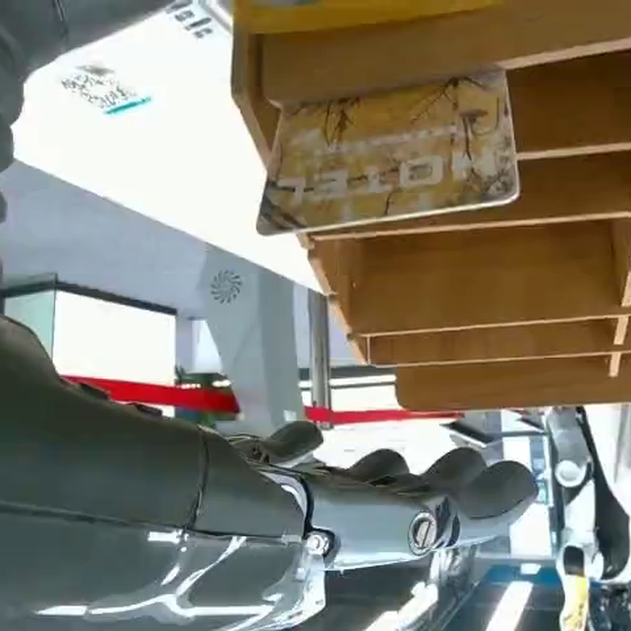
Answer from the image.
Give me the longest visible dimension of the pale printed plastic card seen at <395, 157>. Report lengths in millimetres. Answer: 56
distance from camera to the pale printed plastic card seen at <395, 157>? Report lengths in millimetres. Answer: 126
